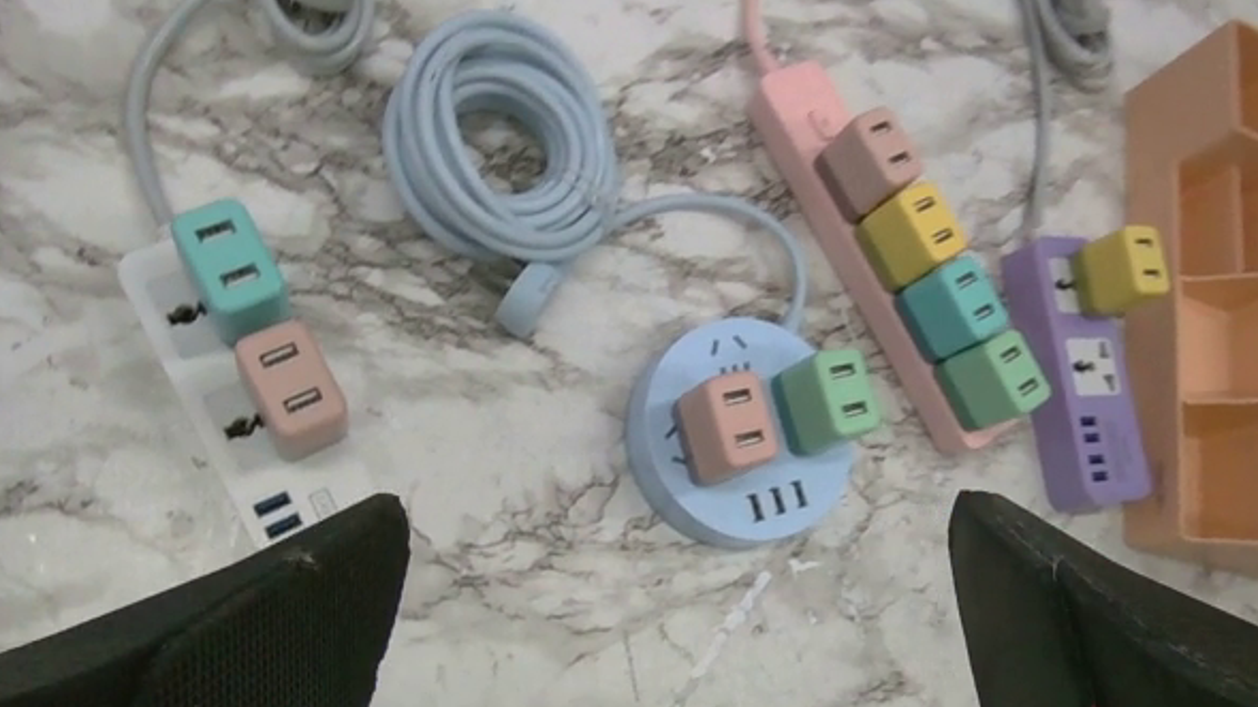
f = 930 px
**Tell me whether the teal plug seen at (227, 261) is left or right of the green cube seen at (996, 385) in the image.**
left

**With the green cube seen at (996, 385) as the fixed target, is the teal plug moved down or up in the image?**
down

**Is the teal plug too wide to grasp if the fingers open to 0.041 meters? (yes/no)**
no

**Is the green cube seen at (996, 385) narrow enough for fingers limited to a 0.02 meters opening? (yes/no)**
no

